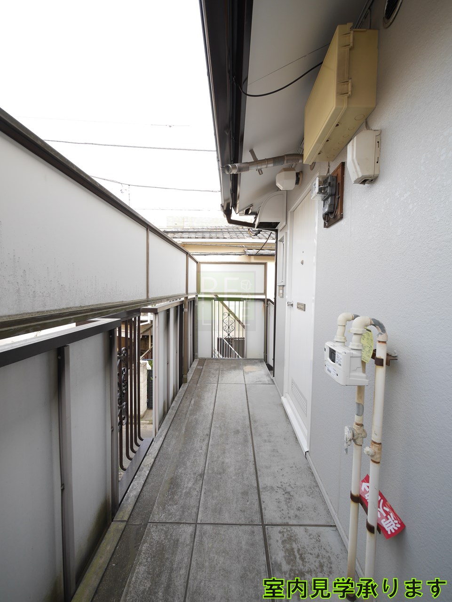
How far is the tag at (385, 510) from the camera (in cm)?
87.4
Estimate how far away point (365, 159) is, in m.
0.930
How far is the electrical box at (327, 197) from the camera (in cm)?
133.8
